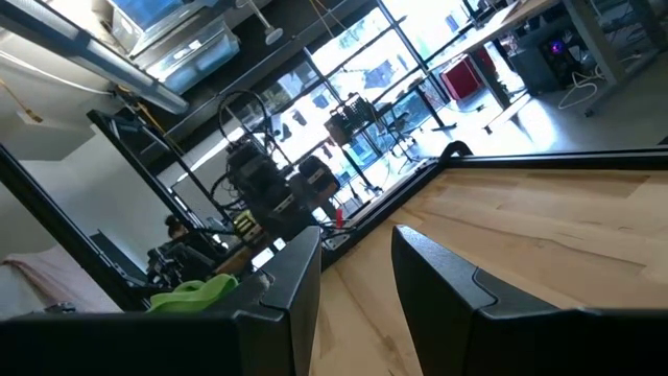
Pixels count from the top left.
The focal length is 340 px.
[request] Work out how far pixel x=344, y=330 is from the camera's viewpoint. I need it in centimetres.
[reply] 50.5 centimetres
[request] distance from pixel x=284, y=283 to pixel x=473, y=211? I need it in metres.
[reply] 0.542 metres
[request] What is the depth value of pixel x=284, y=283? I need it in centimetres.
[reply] 6.7 centimetres
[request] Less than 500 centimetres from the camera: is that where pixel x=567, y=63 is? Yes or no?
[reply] yes
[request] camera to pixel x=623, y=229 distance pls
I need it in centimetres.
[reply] 32.8 centimetres
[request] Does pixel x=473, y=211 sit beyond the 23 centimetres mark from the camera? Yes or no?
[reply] yes
